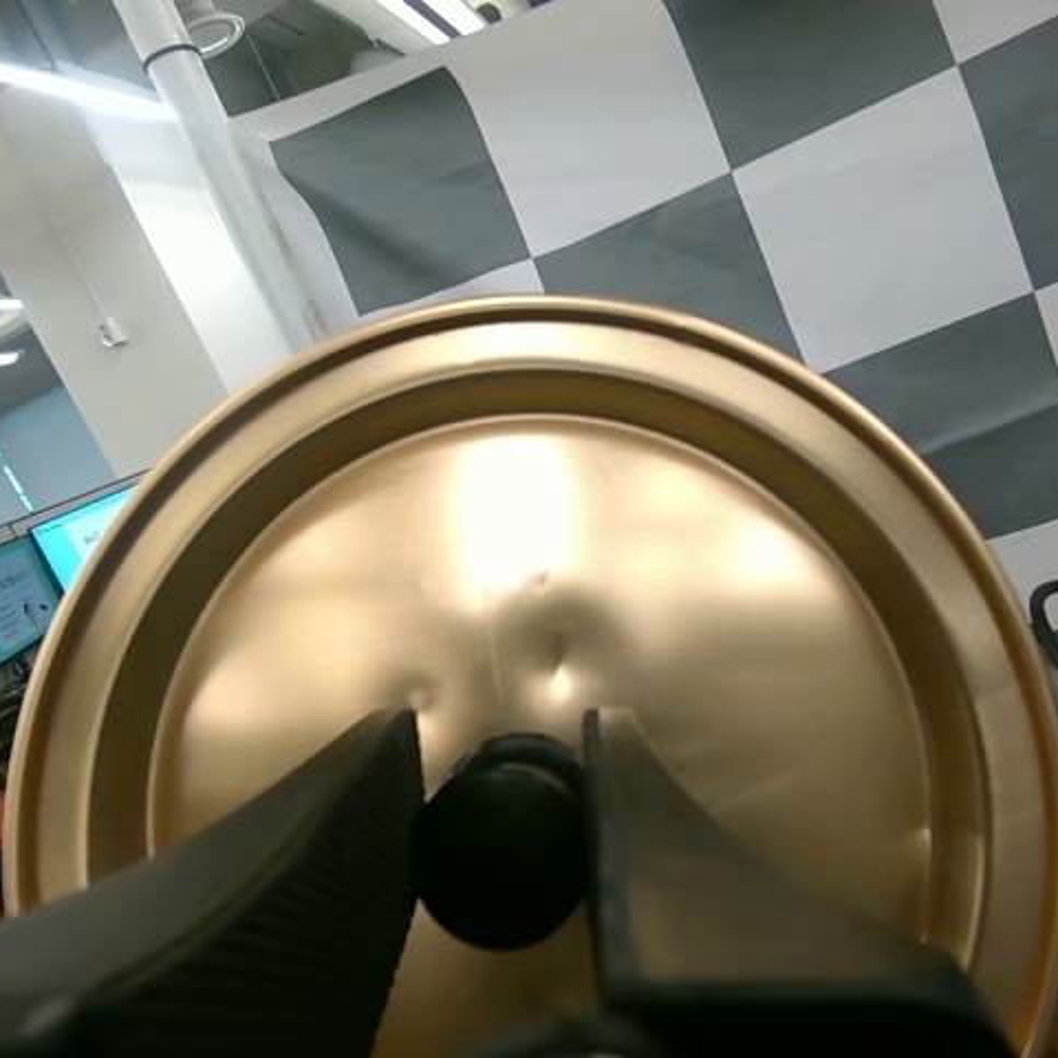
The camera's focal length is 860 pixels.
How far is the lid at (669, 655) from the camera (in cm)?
14.5
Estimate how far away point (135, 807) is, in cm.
15.1
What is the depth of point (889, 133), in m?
0.57
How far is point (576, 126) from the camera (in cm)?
61.9
